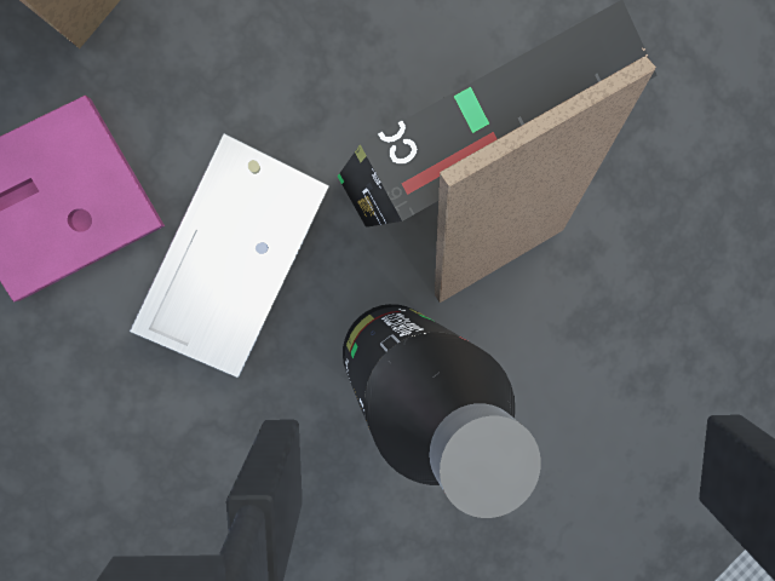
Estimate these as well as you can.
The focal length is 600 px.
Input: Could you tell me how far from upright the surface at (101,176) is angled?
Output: 90°.
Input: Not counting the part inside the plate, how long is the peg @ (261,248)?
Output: 1.5 centimetres.
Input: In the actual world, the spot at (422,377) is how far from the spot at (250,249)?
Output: 14.7 centimetres.
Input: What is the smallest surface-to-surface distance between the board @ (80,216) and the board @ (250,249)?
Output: 0.9 centimetres.
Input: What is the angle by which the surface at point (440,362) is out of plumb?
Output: 23°.
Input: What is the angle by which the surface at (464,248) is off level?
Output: 65°.
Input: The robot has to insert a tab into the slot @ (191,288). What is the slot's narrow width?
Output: 2.1 centimetres.
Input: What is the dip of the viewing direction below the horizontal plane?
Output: 80°.
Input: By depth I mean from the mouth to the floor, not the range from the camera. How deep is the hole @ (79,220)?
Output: 0.7 centimetres.
